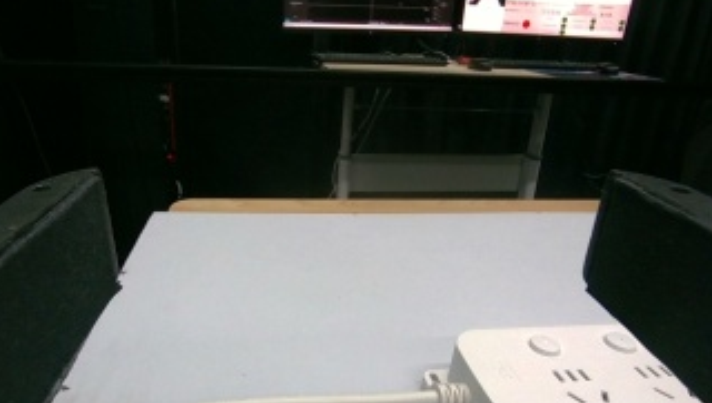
[request] Could you tell me how far apart pixel [239, 14] and pixel [394, 355] really are? Use cm. Tell me briefly.
[reply] Straight-line distance, pixel [239, 14] to pixel [394, 355]: 192.8 centimeters.
[request] Pixel [339, 217] is how far from pixel [630, 295]? Use cm. Answer in a sentence.
[reply] A straight line from pixel [630, 295] to pixel [339, 217] would be 41.6 centimeters long.
[request] Is it pixel [239, 14] or pixel [630, 295] that's closer to the camera? Answer in a sentence.
[reply] The nearer to the camera, of pixel [239, 14] and pixel [630, 295], is pixel [630, 295].
[request] How much is the distance from pixel [103, 79] to pixel [437, 112]? Use cm. Answer in a sentence.
[reply] Measured point to point, pixel [103, 79] and pixel [437, 112] are 165.6 centimeters apart.
[request] Which is the more faraway one, pixel [437, 112] or pixel [394, 355]? Answer in a sentence.
[reply] Checking pixel [437, 112] against pixel [394, 355], the farther from the camera turns out to be pixel [437, 112].
[request] Which of these is closer to the viewer: pixel [103, 79] or pixel [339, 217]? Answer in a sentence.
[reply] Looking at pixel [103, 79] and pixel [339, 217], what sits nearer the lens is pixel [339, 217].
